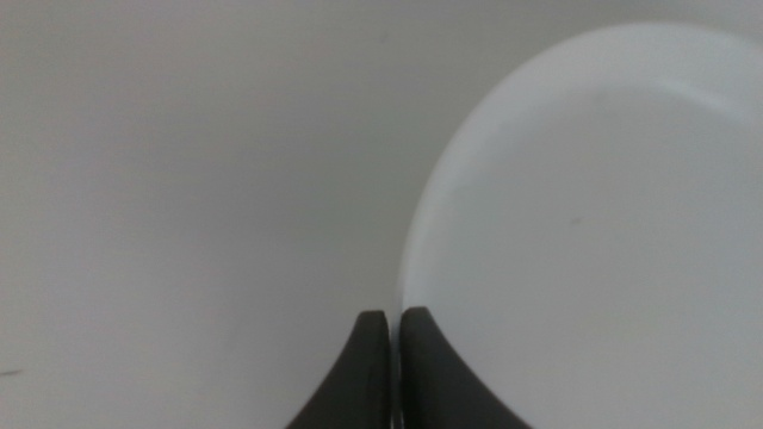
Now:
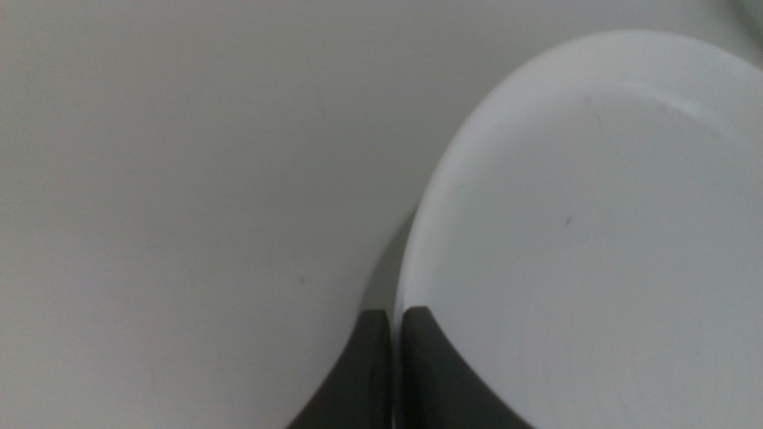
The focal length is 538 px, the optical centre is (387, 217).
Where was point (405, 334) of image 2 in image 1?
on the gripper
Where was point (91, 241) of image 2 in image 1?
out of view
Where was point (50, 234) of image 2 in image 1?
out of view
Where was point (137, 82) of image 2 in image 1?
out of view
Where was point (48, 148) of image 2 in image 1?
out of view
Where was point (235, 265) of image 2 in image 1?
out of view
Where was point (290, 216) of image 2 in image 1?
out of view
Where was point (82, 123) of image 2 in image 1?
out of view
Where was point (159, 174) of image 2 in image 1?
out of view
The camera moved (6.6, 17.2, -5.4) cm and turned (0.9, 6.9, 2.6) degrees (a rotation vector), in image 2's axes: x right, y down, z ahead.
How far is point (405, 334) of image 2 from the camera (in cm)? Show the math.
In image 1: it moves with the camera, so can't triangulate
Depth ~ 10.2 cm
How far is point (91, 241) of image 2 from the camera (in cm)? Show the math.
In image 1: out of view, so can't triangulate
Depth ~ 16.8 cm
